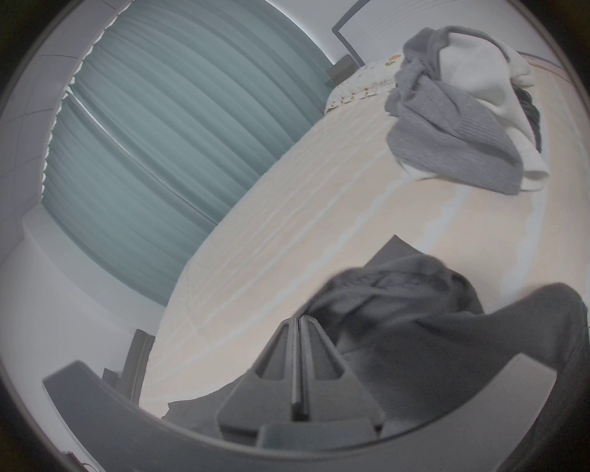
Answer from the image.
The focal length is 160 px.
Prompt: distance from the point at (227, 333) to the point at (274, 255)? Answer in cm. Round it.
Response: Roughly 15cm.

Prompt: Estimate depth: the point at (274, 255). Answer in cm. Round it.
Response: It's 27cm away.

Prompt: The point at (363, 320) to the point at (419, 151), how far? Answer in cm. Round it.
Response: 18cm

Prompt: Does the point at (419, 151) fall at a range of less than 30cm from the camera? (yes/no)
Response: yes

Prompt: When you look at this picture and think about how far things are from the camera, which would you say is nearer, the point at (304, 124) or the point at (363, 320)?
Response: Should be the point at (363, 320).

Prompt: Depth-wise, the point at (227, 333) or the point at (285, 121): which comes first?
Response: Looks like the point at (227, 333).

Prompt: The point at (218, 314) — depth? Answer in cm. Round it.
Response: Somewhere near 28cm.

